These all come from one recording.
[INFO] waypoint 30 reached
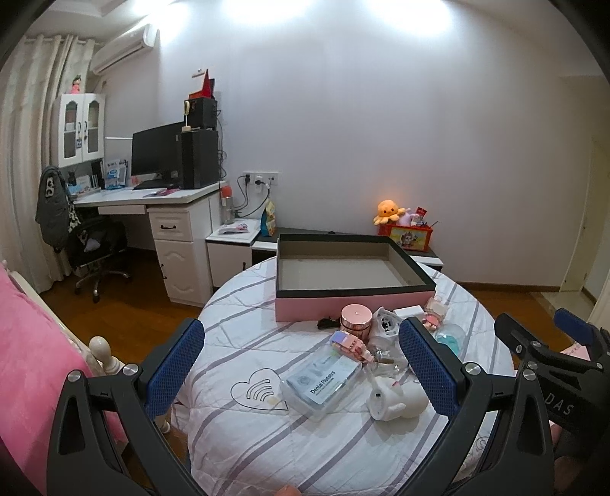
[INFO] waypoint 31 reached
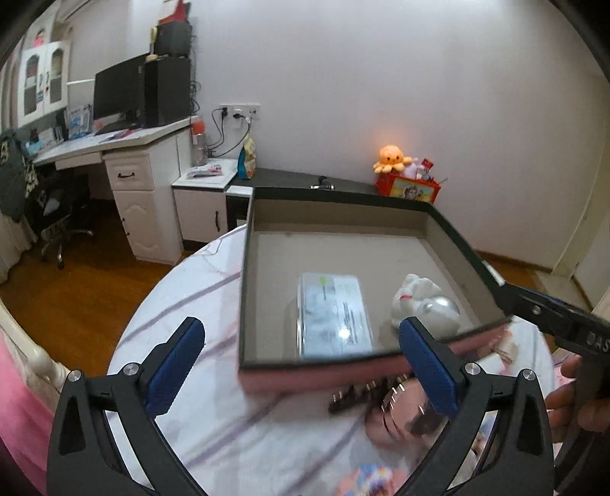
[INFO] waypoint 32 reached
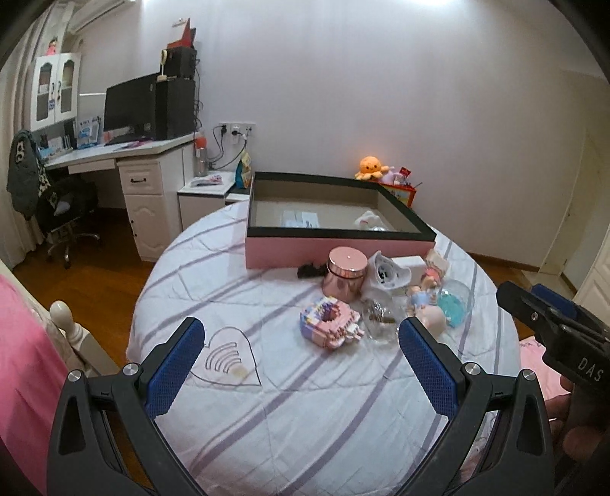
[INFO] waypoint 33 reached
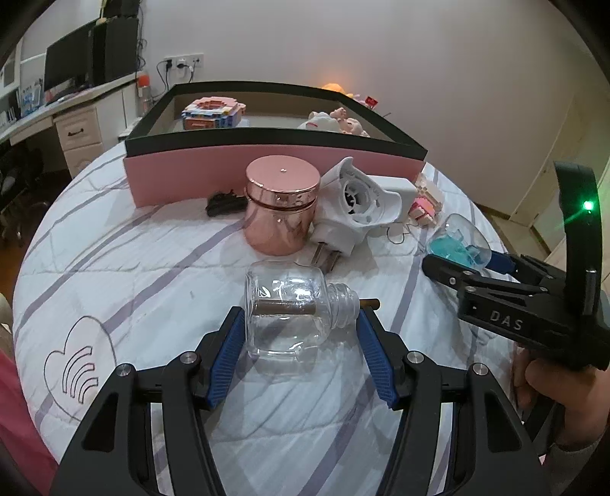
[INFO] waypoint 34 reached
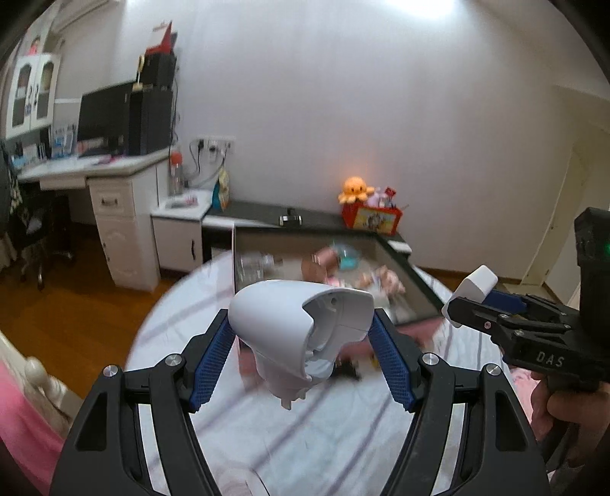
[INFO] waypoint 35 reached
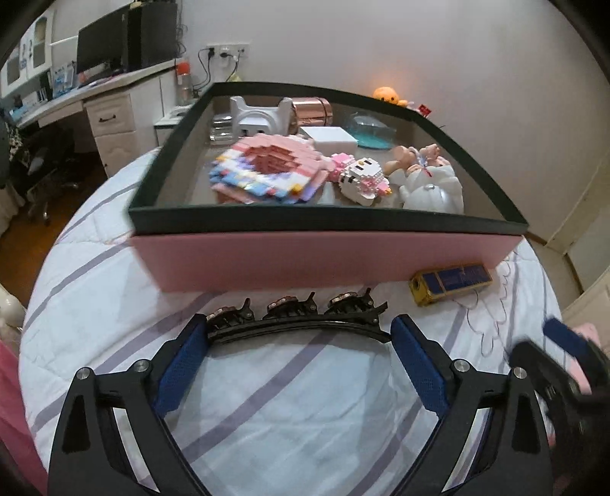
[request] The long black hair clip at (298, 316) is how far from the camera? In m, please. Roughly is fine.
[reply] 0.11 meters
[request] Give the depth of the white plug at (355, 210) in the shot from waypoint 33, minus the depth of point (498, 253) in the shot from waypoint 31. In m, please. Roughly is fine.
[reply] -1.42 meters
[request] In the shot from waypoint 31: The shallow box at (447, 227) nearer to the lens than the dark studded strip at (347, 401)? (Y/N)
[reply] N
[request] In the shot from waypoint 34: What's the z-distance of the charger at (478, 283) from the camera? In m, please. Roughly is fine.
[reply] 0.14 meters
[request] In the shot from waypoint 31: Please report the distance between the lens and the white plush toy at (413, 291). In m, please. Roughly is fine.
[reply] 0.19 meters
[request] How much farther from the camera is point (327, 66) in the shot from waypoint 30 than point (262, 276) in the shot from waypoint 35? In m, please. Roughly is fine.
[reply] 1.07 meters
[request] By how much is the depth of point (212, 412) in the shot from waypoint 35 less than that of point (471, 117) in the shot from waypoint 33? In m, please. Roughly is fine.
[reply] 1.15 meters
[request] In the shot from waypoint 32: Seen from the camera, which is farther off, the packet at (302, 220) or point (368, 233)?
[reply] The packet at (302, 220)
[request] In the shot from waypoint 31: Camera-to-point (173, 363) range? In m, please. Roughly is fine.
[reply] 0.07 meters
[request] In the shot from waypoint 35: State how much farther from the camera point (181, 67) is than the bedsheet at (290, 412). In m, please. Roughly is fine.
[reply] 0.75 meters
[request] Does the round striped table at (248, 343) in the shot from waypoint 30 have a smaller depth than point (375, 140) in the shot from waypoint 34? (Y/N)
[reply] Y
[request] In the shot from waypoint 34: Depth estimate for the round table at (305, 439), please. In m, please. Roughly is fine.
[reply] 0.17 meters
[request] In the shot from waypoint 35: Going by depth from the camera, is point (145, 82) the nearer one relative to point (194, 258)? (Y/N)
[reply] N
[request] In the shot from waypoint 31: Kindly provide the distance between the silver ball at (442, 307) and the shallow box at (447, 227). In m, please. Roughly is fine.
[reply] 0.19 meters
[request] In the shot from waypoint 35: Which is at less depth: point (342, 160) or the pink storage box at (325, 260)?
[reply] The pink storage box at (325, 260)
